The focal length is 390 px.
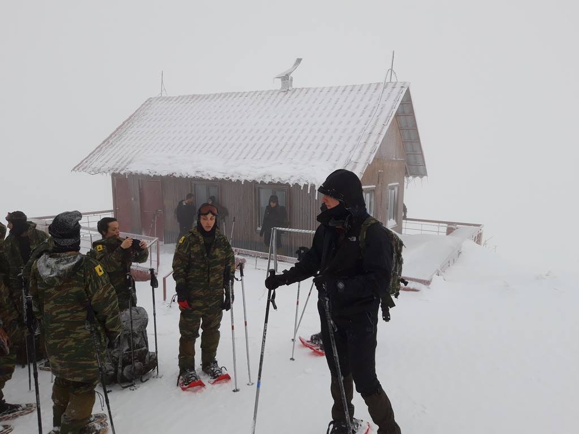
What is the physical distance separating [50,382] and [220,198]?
8.29 m

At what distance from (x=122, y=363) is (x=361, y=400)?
2811 millimetres

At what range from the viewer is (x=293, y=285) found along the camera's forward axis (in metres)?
8.68

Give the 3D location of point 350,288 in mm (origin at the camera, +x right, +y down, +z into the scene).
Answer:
(473, 557, 3025)

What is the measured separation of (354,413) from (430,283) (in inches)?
208

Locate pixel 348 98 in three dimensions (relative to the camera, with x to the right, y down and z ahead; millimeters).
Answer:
(1912, -3888, 12688)

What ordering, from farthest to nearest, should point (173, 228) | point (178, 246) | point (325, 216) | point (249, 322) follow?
point (173, 228) → point (249, 322) → point (178, 246) → point (325, 216)

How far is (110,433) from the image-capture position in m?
3.90

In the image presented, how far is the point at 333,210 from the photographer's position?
329 centimetres

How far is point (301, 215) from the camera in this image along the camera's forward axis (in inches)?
437

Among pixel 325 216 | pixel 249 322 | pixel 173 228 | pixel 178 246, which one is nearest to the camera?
pixel 325 216

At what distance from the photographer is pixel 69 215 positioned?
3.27 m

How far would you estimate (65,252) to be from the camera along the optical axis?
323cm

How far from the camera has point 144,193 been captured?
14180 millimetres

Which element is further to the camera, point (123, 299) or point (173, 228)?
point (173, 228)

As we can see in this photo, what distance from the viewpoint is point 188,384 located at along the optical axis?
14.7ft

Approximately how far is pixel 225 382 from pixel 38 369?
2.53 meters

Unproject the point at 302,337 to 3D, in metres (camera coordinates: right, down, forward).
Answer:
(0.20, 1.83, 5.93)

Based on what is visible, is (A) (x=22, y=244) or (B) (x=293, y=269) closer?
(B) (x=293, y=269)

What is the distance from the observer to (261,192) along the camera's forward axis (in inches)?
471

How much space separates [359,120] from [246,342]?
331 inches

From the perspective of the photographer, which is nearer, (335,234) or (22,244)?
(335,234)

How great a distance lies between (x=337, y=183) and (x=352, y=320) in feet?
3.75
